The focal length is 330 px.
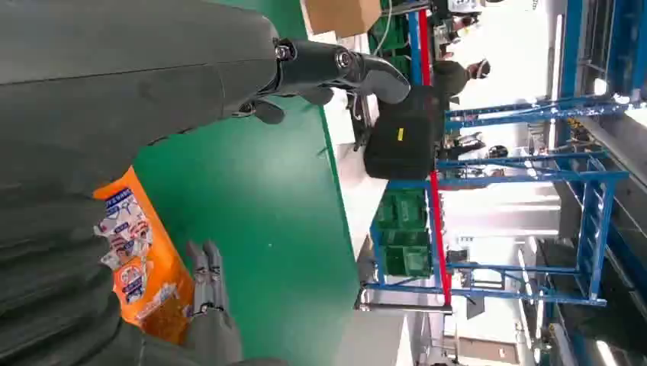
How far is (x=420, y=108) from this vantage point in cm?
158.1
